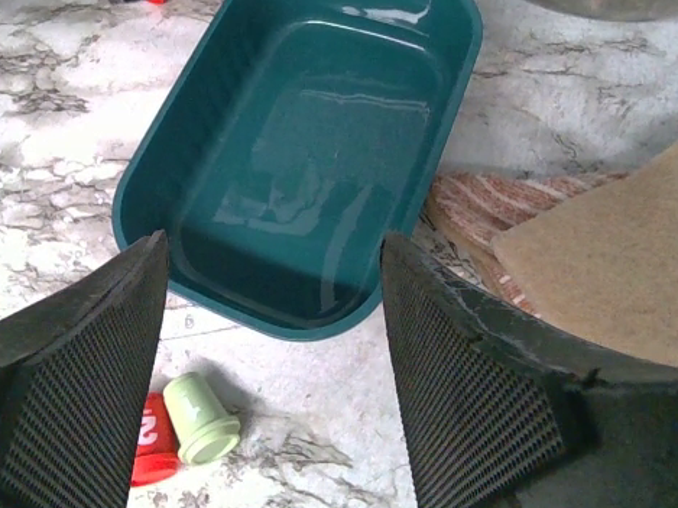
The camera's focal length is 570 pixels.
Which way is the tan felt cloth at x=631, y=265 from the fingertips, left or right, and how far? Answer in a sentence.
In the left-right direction, the tan felt cloth at x=631, y=265 is displaced from the claw by 17.7cm to the right.
Gripper needs to go left or right to reach the dark teal storage basket at x=294, y=144? Answer in a sentence.
The dark teal storage basket at x=294, y=144 is positioned to the gripper's right.
How much approach distance remains between the fingertips and the dark teal storage basket at x=294, y=144? Answer in a sentence.
Along the gripper's pointing direction, the dark teal storage basket at x=294, y=144 lies ahead of the fingertips by 19.1cm.
